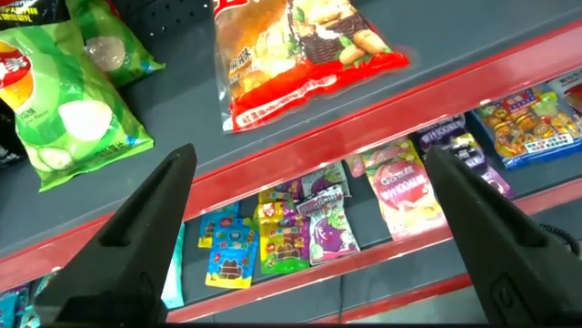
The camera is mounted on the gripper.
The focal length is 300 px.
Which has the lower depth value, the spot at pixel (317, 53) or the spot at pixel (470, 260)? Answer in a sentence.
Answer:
The spot at pixel (317, 53) and the spot at pixel (470, 260) differ in depth, and the closer of them is the spot at pixel (470, 260).
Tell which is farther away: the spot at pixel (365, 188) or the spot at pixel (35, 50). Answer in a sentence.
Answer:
Looking at the spot at pixel (365, 188) and the spot at pixel (35, 50), the one further back is the spot at pixel (365, 188).
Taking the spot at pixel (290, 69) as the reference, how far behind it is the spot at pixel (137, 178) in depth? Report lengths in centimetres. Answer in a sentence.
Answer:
The depth of the spot at pixel (137, 178) exceeds that of the spot at pixel (290, 69) by 5.3 centimeters.
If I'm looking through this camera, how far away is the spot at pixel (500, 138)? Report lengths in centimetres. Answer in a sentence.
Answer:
From the lens, the spot at pixel (500, 138) is about 58.5 centimeters away.
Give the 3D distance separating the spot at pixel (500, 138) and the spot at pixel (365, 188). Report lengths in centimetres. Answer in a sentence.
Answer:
A string stretched from the spot at pixel (500, 138) to the spot at pixel (365, 188) would measure 27.9 centimeters.
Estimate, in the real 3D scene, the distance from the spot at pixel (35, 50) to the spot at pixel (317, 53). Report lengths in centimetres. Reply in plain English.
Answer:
Straight-line distance, the spot at pixel (35, 50) to the spot at pixel (317, 53): 29.2 centimeters.
